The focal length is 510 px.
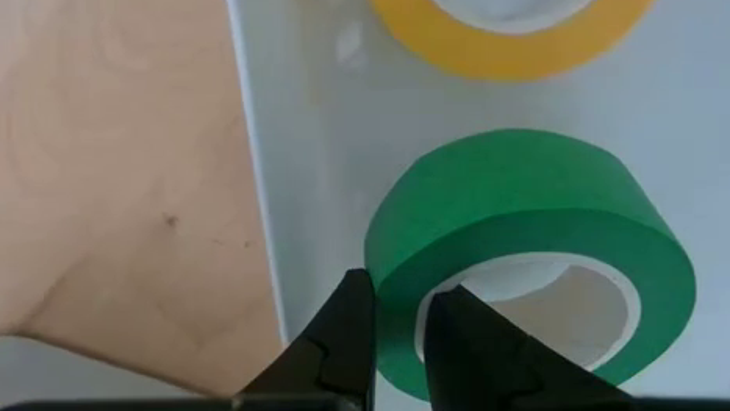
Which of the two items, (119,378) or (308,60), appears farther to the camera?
(119,378)

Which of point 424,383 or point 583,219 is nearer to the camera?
point 583,219

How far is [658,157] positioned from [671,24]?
33mm

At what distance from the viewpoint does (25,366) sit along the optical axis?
0.468 feet

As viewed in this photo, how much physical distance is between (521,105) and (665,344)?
0.061m

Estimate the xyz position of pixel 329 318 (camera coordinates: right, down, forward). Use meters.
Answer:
(-0.006, 0.018, 0.082)

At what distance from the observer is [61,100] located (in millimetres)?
130

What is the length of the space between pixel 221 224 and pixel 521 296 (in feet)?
0.269

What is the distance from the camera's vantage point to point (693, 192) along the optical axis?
13.6 cm

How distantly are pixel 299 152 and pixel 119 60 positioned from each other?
51 mm

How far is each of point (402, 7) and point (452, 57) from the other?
15 millimetres

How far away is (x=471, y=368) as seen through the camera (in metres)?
0.070

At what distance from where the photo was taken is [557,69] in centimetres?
10.5

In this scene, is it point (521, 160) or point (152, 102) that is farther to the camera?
point (152, 102)

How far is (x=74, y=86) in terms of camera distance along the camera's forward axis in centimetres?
12.8

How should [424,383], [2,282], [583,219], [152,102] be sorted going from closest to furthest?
[583,219]
[424,383]
[152,102]
[2,282]

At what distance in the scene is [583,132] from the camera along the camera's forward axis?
0.421 feet

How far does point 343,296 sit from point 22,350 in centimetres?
11.9

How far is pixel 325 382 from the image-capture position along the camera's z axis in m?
0.062

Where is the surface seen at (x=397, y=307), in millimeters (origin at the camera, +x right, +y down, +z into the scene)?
(6, 19, 96)

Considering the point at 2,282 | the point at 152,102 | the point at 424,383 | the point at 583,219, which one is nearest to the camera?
the point at 583,219

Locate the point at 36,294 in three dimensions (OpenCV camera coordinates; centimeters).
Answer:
(-10.3, 2.8, 15.4)

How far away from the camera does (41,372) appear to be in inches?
5.61
